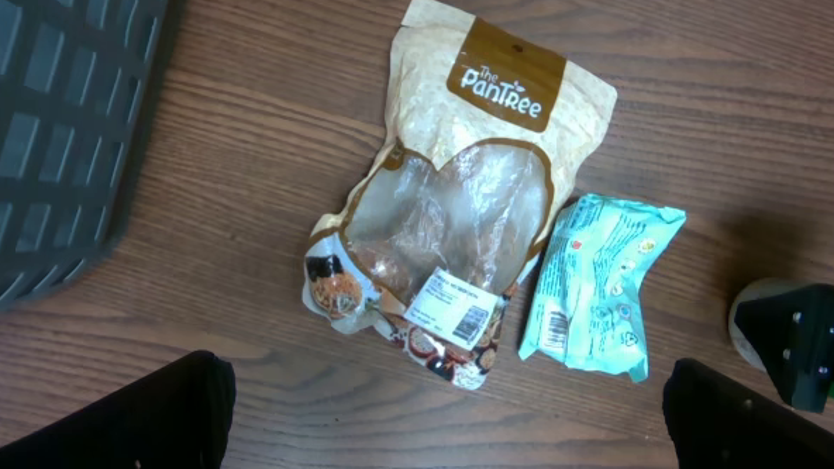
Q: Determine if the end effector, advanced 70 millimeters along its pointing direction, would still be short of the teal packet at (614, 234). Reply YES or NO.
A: YES.
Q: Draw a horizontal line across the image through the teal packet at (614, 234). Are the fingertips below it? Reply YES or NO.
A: YES.
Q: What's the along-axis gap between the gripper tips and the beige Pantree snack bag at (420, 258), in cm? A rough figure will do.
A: Approximately 17 centimeters.
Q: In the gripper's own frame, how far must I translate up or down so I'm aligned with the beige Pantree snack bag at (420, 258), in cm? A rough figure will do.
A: 7 centimeters down.
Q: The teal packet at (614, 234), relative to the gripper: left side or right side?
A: Right.
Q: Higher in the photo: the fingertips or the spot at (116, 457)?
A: The fingertips.
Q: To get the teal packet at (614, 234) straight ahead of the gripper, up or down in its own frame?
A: Down.
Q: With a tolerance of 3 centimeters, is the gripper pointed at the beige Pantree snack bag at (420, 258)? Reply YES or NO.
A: NO.
